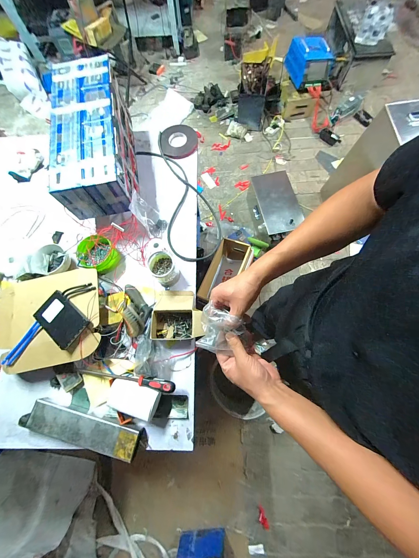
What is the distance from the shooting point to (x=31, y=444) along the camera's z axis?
0.604 m

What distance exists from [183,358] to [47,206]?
0.813 meters

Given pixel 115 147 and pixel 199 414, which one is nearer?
pixel 115 147

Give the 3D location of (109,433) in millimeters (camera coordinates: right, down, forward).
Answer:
(-278, 427, 582)

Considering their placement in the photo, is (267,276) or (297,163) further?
(297,163)

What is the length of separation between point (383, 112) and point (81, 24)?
7.682 feet

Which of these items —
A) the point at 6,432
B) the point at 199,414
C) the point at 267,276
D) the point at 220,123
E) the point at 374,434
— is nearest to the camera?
the point at 374,434

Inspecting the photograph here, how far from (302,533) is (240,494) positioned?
354mm

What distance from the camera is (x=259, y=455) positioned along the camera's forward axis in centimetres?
120.9

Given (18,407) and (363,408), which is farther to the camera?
(18,407)

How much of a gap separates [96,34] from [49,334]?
2470 mm

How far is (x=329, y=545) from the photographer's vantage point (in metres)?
1.078

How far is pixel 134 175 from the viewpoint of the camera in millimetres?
801

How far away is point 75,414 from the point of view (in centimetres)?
59.7

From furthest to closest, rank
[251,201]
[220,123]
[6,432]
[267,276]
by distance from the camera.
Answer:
[220,123], [251,201], [6,432], [267,276]

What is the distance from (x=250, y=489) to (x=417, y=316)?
1.468 meters

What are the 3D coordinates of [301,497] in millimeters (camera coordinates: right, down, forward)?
(495, 1178, 1135)

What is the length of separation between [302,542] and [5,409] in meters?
1.524

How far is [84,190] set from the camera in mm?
612

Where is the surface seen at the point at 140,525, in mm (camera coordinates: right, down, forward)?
(-362, 1298, 1108)

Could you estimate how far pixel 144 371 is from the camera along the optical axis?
609 millimetres

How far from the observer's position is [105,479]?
1162mm

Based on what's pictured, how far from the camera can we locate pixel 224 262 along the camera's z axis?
130.7 cm
